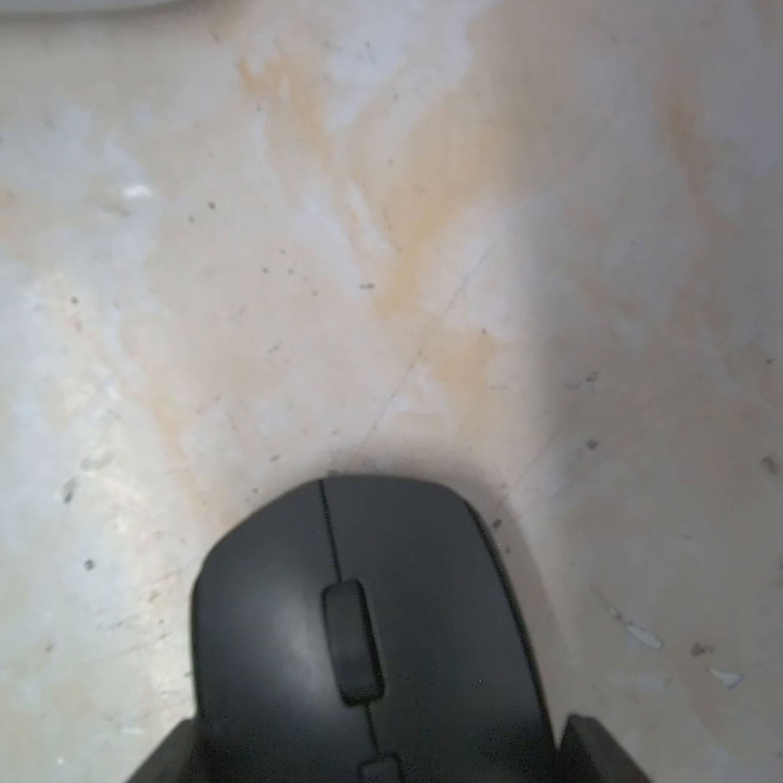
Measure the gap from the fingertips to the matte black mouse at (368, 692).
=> approx. 2.2 cm
